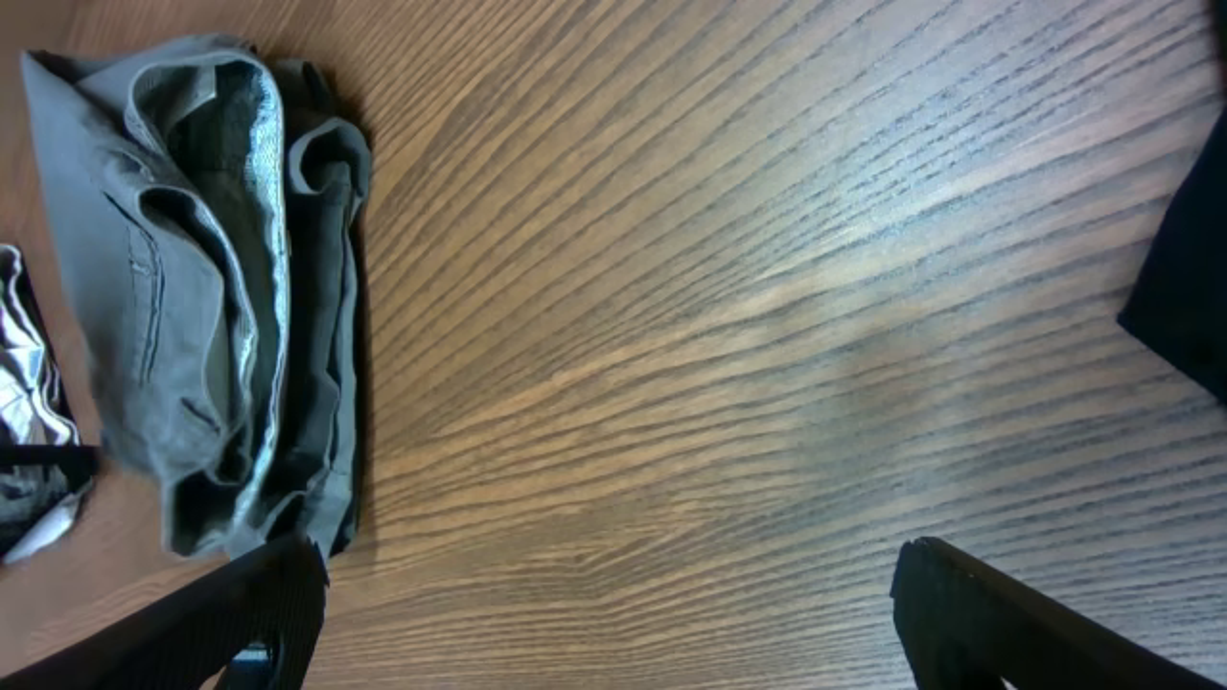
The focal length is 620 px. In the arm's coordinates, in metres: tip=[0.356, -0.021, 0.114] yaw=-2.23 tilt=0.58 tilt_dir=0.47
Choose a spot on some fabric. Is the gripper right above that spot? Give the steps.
Fabric: at (1174, 313)
Spot straight below the gripper: (807, 389)
Gap right in the image ≈ 0.085 m
Gap up in the image ≈ 0.033 m
Image right, in the arm's axes = (cos(yaw), sin(yaw)) = (cos(-2.23), sin(-2.23)) = (-0.612, -0.790)
Image up, in the arm's axes = (-sin(yaw), cos(yaw)) = (0.790, -0.612)
Move = gap right × image right + gap up × image up = 0.085 × (-0.612, -0.790) + 0.033 × (0.790, -0.612) = (-0.026, -0.087) m
Goal = tip + move = (0.356, -0.021) + (-0.026, -0.087) = (0.330, -0.108) m
Length of the move = √((-0.026)² + (-0.087)²) = 0.091 m
Lined up (within 0.02 m)? 0.091 ≥ 0.02, so no
